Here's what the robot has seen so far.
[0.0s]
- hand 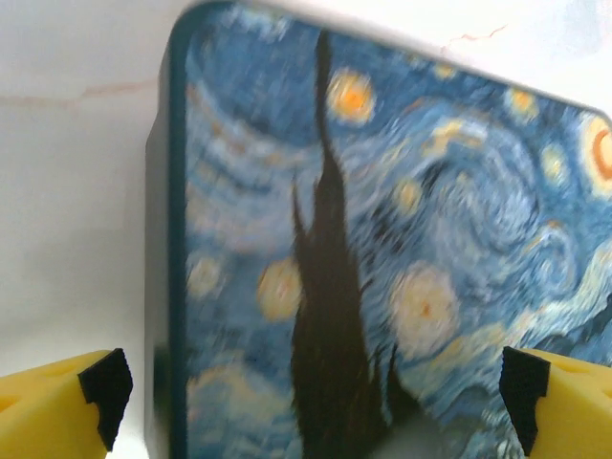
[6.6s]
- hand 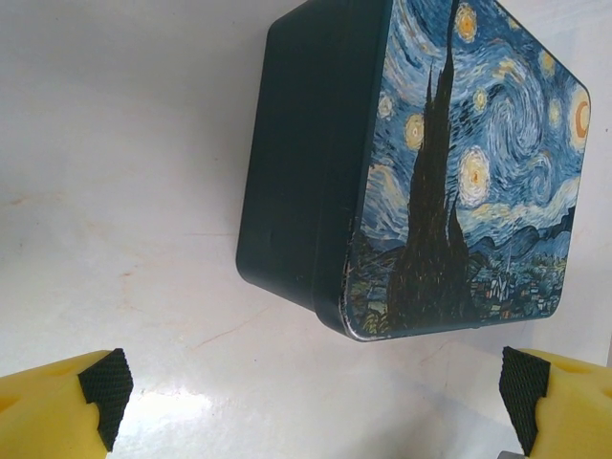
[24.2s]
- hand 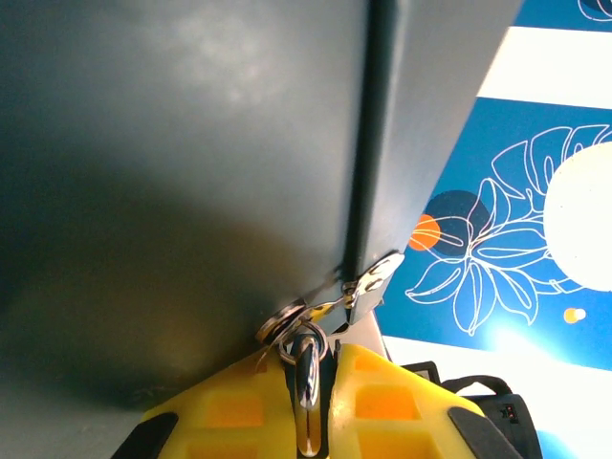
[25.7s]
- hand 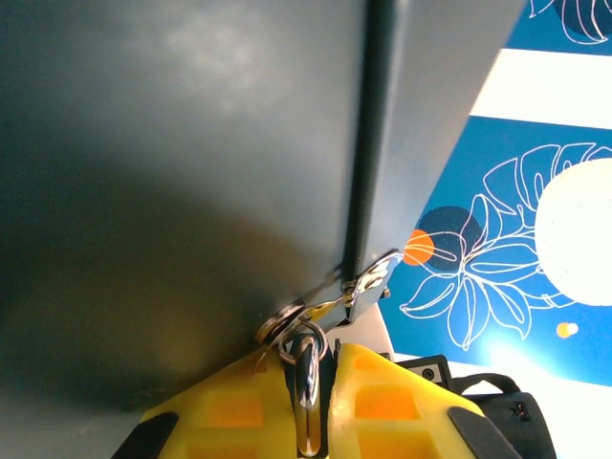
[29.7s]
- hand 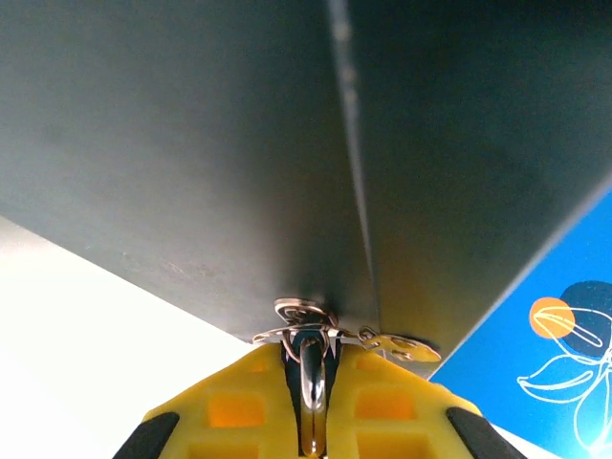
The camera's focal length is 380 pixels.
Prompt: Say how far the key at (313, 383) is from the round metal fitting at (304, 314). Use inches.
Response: About 0.8 inches

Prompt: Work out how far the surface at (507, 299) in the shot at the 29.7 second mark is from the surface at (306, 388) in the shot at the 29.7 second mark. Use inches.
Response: About 24.3 inches

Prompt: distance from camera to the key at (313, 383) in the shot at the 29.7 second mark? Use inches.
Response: About 2.5 inches

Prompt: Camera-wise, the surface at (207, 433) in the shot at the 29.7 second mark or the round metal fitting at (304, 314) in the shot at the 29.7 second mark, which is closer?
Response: The surface at (207, 433) in the shot at the 29.7 second mark

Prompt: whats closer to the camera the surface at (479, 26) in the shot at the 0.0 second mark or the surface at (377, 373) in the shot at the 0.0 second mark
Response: The surface at (377, 373) in the shot at the 0.0 second mark

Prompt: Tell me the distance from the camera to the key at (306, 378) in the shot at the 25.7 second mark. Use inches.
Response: About 2.7 inches

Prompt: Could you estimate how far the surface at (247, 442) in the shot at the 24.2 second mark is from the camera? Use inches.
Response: About 2.3 inches

